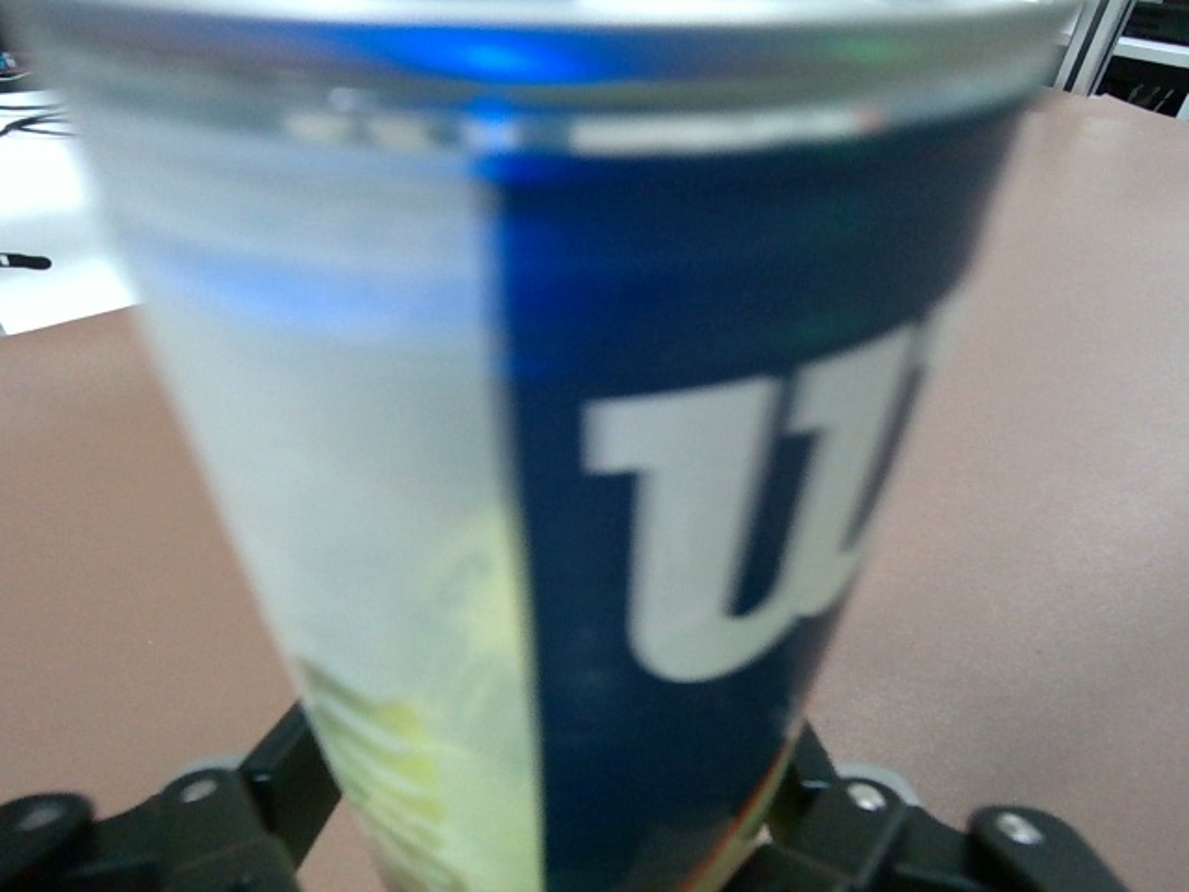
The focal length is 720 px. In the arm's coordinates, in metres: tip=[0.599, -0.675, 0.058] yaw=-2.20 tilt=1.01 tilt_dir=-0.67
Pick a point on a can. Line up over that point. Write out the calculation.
Can: at (560, 465)
Where the gripper would land: (555, 726)
Gap right in the picture ~ 0.000 m
Gap up in the picture ~ -0.016 m (measured in the arm's xy plane; from this camera angle, the point appears above the landing spot)
Picture right, in the arm's axes = (cos(yaw), sin(yaw)) = (cos(-2.20), sin(-2.20)) = (-0.589, -0.808)
Picture up, in the arm's axes = (-sin(yaw), cos(yaw)) = (0.808, -0.589)
Move = gap right * picture right + gap up * picture up = 0.000 * (-0.589, -0.808) + (-0.016) * (0.808, -0.589) = (-0.013, 0.009) m
New position = tip + move = (0.599, -0.675) + (-0.013, 0.009) = (0.586, -0.666) m
Distance to move = sqrt((-0.013)**2 + 0.009**2) = 0.016 m
Lined up to begin with (within 0.02 m)? 0.016 < 0.02, so yes
